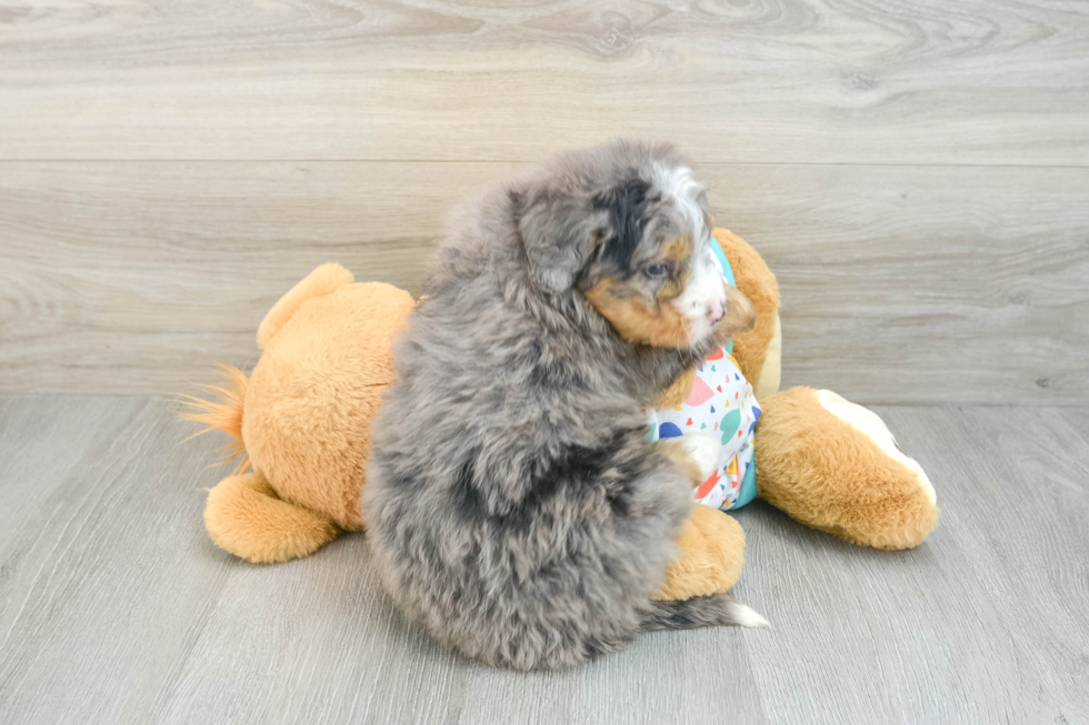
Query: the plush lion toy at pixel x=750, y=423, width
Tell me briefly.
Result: Approximately 23 centimeters.
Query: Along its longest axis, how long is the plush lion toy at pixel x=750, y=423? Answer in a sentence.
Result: It's about 46 centimeters long.
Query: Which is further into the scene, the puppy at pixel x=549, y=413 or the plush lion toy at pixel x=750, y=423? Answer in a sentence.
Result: That would be the plush lion toy.
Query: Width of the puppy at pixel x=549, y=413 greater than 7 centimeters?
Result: yes
